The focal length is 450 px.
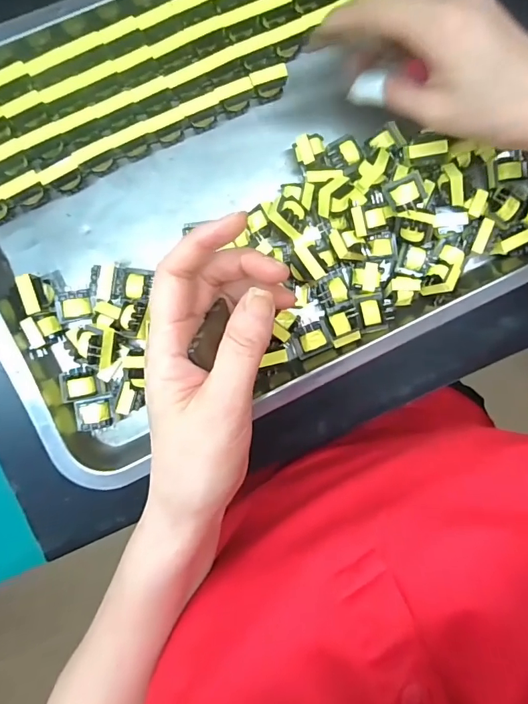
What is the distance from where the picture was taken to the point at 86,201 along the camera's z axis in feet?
0.988

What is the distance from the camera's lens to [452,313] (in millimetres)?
296

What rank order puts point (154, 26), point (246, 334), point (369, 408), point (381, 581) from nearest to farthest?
point (246, 334) < point (381, 581) < point (154, 26) < point (369, 408)

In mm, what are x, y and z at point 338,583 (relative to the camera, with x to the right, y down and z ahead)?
(37, 108, 232)

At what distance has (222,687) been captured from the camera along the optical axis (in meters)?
0.221

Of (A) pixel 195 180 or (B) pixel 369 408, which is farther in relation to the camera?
(B) pixel 369 408

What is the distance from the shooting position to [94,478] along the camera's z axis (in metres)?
0.303

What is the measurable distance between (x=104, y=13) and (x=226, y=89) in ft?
0.311

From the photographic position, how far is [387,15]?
210 millimetres

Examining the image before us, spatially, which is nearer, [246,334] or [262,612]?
[246,334]

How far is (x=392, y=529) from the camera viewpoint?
23.6cm

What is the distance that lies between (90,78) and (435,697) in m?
0.354

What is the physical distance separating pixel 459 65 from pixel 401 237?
113 millimetres

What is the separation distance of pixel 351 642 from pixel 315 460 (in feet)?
0.450

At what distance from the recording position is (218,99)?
0.909ft

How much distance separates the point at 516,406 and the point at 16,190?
4.014 feet

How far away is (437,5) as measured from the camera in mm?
197

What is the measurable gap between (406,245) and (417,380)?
9.9cm

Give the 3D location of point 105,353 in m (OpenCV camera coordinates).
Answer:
(-0.094, -0.002, 0.281)

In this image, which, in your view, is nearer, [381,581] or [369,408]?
[381,581]

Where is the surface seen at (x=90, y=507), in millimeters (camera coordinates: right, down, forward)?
(-111, 97, 316)

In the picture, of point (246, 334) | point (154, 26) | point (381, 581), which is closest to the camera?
point (246, 334)

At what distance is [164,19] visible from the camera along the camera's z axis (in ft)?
0.864
